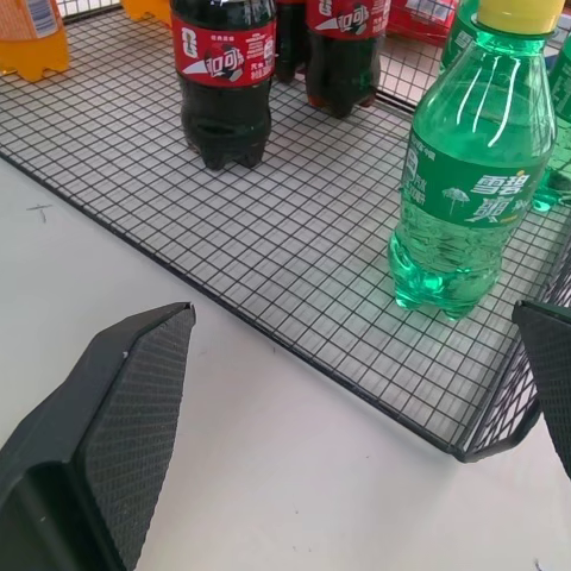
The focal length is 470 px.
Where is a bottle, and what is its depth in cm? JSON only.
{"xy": [476, 179], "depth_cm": 19.6}
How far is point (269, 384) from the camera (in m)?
0.239
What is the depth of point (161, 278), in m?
0.273
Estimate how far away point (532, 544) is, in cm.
20.5
